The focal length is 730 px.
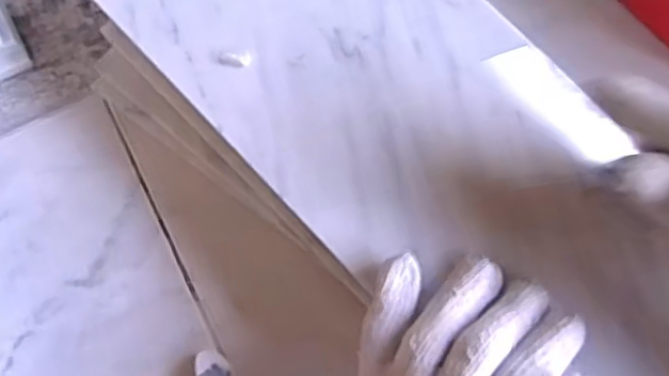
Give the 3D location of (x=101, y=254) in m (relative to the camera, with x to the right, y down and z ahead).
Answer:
(-0.129, 0.037, 0.425)

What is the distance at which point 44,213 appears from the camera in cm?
43.5

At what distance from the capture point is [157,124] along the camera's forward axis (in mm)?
422

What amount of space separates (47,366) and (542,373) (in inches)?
10.41

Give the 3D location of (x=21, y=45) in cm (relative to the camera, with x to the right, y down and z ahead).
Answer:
(-18.6, -8.6, 45.4)

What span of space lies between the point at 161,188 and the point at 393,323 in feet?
0.557

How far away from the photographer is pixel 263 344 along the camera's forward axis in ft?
1.315

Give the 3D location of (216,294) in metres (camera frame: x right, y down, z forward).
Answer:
(-0.064, 0.058, 0.413)

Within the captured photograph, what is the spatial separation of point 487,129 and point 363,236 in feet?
0.275

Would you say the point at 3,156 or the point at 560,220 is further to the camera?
the point at 3,156

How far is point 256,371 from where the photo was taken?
0.400 metres

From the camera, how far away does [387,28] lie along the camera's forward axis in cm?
38.4

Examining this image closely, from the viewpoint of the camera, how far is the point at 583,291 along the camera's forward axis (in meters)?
0.346

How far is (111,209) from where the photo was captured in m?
0.431

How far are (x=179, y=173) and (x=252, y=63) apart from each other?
8.4cm

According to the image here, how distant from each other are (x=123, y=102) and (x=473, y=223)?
0.703ft

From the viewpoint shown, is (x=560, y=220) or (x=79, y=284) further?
(x=79, y=284)

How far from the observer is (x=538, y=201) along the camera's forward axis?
354 millimetres

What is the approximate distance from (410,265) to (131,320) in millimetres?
169

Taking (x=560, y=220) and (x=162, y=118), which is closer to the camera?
(x=560, y=220)

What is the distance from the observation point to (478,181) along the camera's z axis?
1.181 ft
